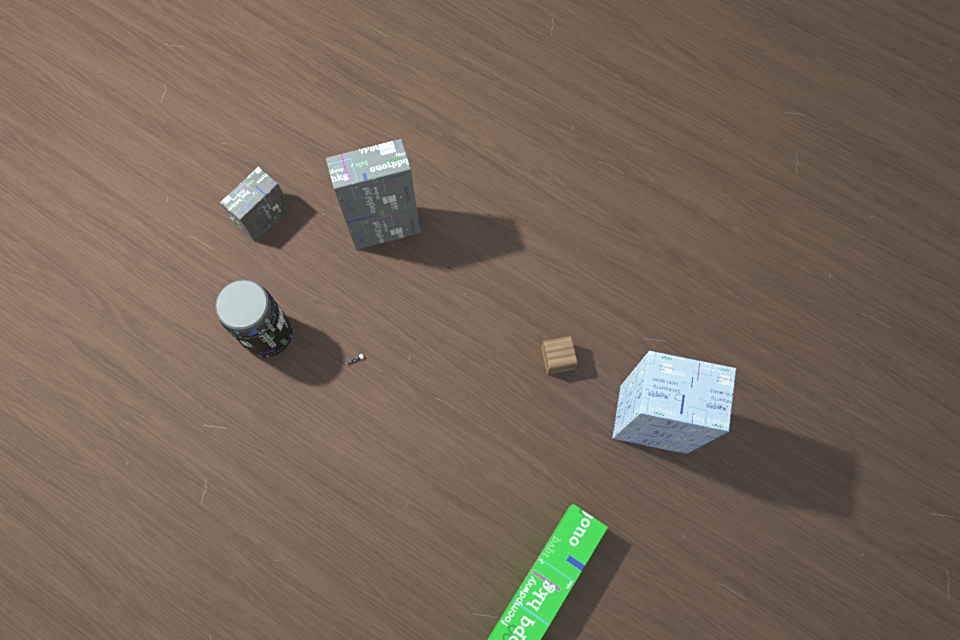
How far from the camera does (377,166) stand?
86.9cm

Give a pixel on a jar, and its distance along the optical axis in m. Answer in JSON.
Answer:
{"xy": [254, 318], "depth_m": 0.872}

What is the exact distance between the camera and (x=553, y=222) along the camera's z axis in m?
1.041

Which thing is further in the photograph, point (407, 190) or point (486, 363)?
point (486, 363)

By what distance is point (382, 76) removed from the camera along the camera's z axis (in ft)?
3.623

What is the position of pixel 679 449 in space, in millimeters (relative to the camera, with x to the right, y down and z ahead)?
(235, 152, 936)

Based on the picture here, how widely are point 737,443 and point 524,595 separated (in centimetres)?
31.6

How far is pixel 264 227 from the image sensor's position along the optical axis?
3.355 feet

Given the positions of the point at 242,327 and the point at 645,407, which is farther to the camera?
the point at 242,327

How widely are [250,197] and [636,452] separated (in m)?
0.561

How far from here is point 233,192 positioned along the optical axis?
97.2 cm

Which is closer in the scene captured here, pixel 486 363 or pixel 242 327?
pixel 242 327

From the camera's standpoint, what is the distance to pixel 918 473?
3.113ft

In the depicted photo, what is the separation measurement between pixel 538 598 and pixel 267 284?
505 millimetres

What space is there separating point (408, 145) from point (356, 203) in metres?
0.200

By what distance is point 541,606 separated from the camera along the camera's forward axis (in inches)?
34.05

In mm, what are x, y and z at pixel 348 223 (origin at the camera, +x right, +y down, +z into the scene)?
(-157, -115, 949)

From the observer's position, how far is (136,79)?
1099mm
